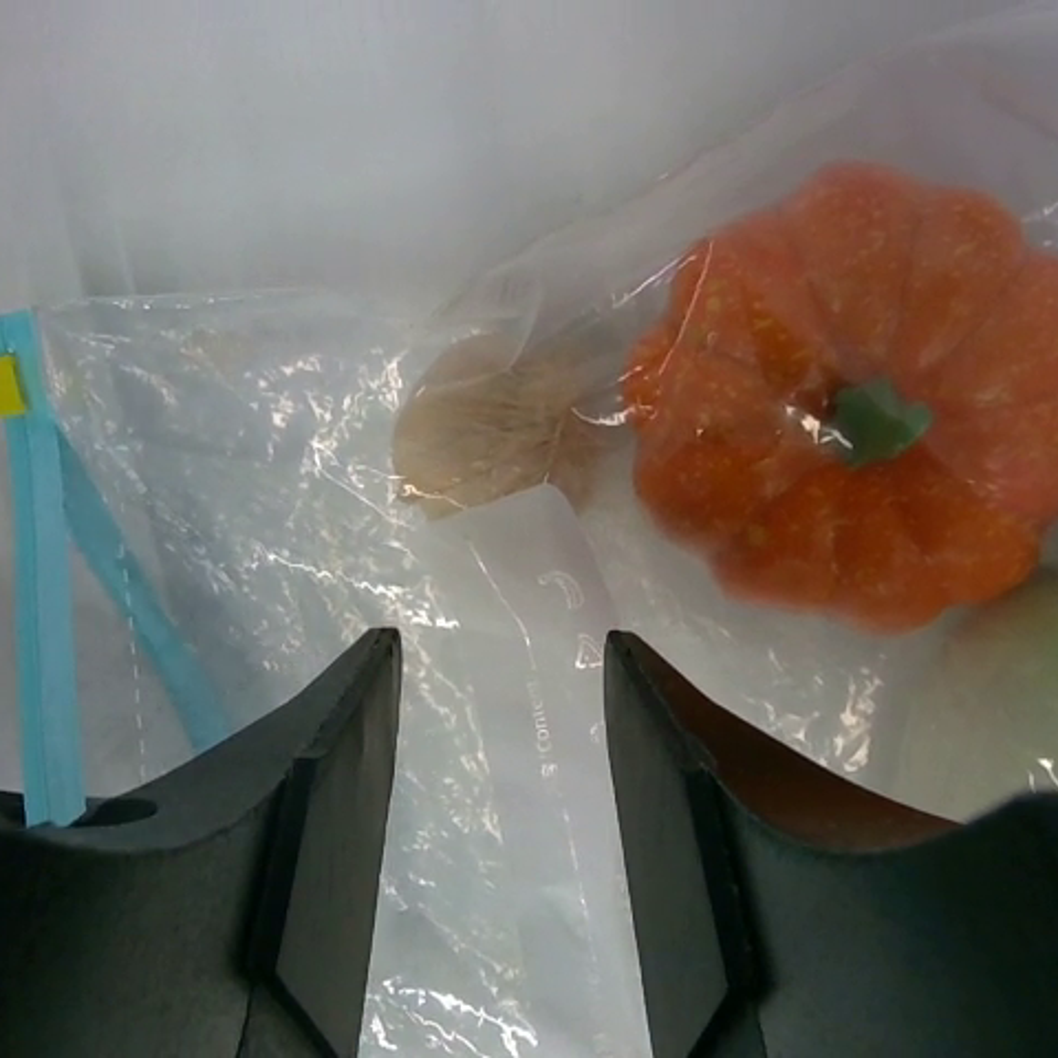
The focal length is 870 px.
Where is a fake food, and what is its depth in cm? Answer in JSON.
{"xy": [876, 430], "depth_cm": 13.5}
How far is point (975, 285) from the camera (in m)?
0.127
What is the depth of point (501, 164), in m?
0.198
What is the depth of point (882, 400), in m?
0.133
